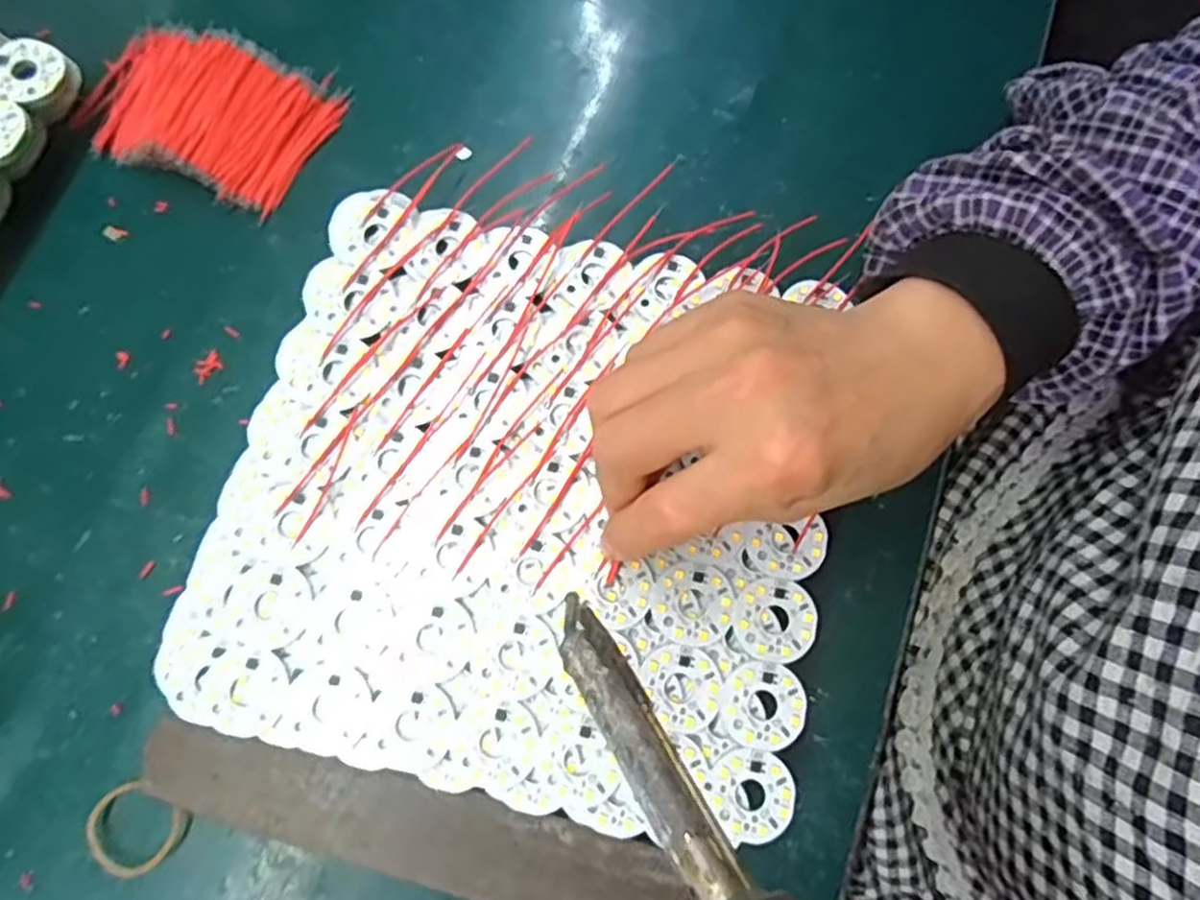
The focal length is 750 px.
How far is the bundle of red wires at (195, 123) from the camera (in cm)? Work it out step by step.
Endpoints: (107, 64), (315, 154)
Real size ≈ 10.3 cm
Apparent size = √((315 - 107)² + (154 - 64)²) = 227 px
Depth = focal length × real size / apparent size = 750 × 10.3 / 227 = 34.0 cm
